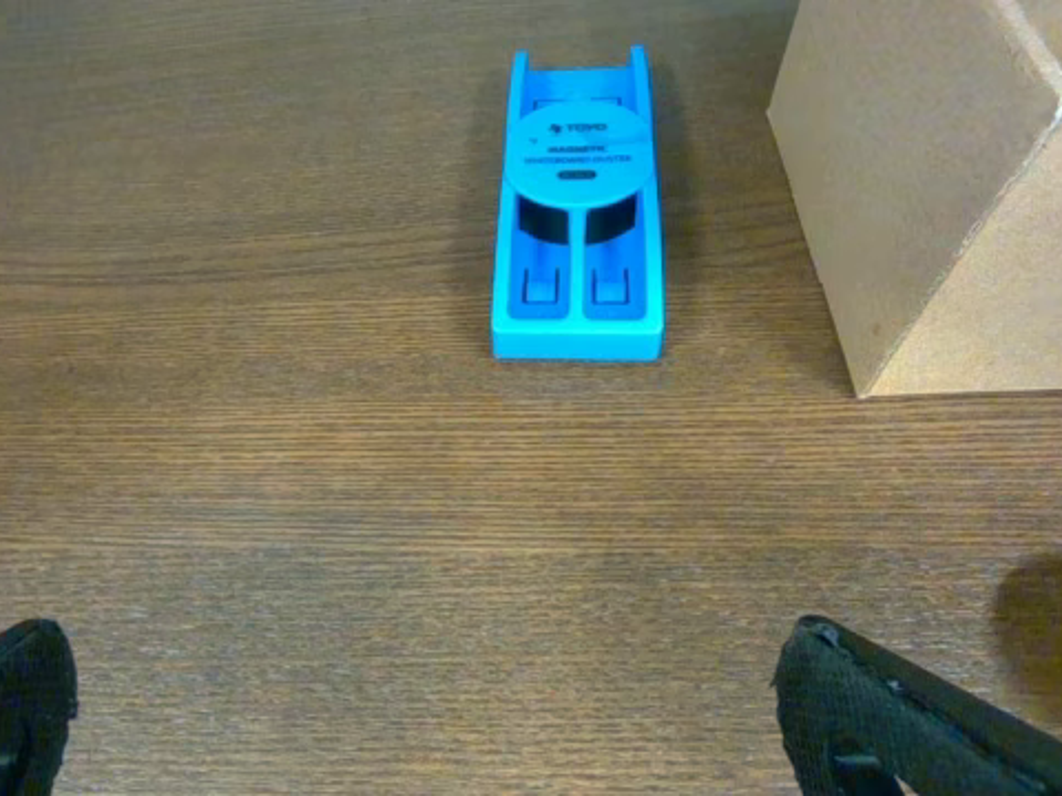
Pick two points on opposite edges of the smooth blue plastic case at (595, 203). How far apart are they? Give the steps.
Physical span ≈ 5.1 cm
Opposite edges: (501, 203), (658, 203)
Span in pixels = 658 - 501 = 157 px
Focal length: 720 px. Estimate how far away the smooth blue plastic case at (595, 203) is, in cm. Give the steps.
Depth = focal length · physical span / span in pixels = 720 · 5.1 / 157 = 23.4 cm
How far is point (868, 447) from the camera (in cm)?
20.6
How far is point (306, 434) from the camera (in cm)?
23.6
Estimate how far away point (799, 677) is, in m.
0.091
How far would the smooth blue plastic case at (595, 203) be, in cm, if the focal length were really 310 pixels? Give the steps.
Depth = focal length · physical span / span in pixels = 310 · 5.1 / 157 = 10.1 cm
